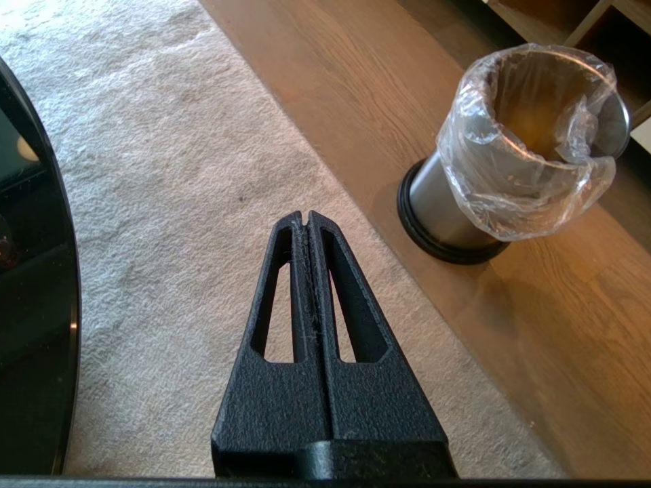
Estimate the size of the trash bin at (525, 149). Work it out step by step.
True size ≈ 36.2 cm
Endpoints: (459, 263), (582, 51)
Size in pixels = √((582 - 459)² + (263 - 51)²) = 245 px
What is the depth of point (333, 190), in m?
0.847
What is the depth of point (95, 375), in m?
0.707
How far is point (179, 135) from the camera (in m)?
0.881
